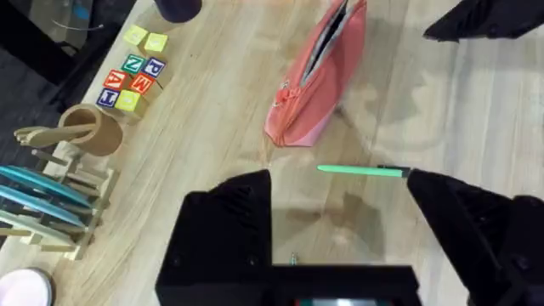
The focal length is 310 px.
The distance between the camera and the spot at pixel (509,54) comes out to 0.477 m.
Comparing the spot at pixel (110,79) with the spot at pixel (56,92), the nearer to the camera is the spot at pixel (110,79).
From the look of it, the spot at pixel (32,160) is 1.398 m from the camera.
Of the spot at pixel (179,56) and the spot at pixel (105,14), the camera is closer to the spot at pixel (179,56).
The distance between the lens and the spot at pixel (433,258) is 0.394 m.
